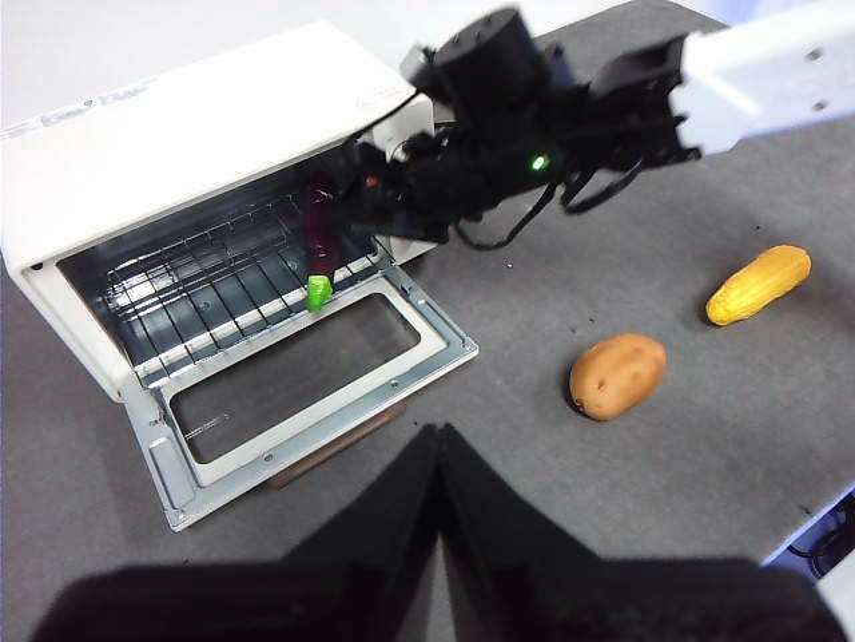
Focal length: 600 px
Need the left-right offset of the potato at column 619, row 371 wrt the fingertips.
right 6.1 inches
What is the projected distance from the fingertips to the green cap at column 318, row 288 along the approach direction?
about 15.7 inches
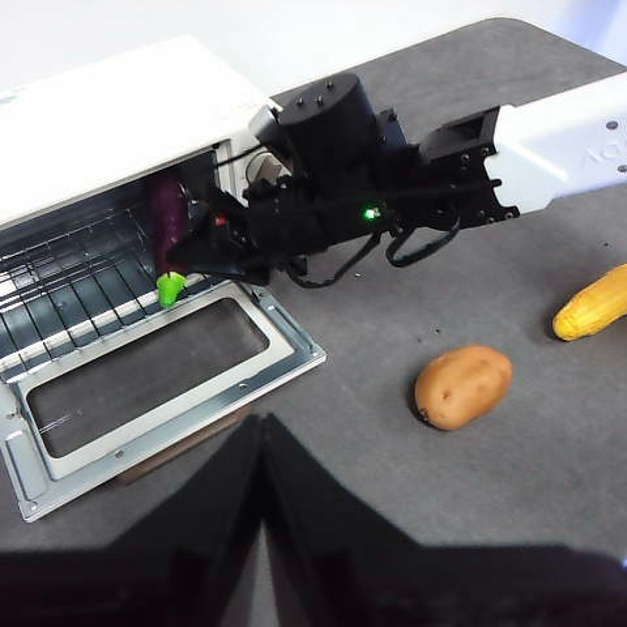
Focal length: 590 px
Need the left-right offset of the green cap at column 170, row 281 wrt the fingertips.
left 3.3 inches
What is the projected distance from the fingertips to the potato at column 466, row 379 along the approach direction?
about 13.7 inches
